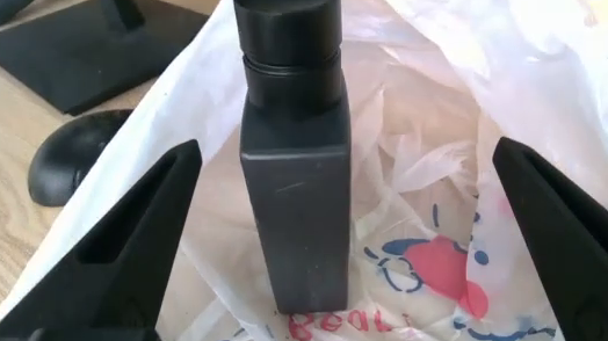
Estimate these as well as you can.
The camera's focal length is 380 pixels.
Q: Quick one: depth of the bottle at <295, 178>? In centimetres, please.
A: 11.1 centimetres
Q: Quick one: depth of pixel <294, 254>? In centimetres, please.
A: 13.8 centimetres
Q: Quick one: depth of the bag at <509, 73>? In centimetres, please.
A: 16.9 centimetres
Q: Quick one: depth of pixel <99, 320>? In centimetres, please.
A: 6.7 centimetres
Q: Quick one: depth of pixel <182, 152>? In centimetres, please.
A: 11.1 centimetres
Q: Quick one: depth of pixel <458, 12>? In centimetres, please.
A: 16.6 centimetres
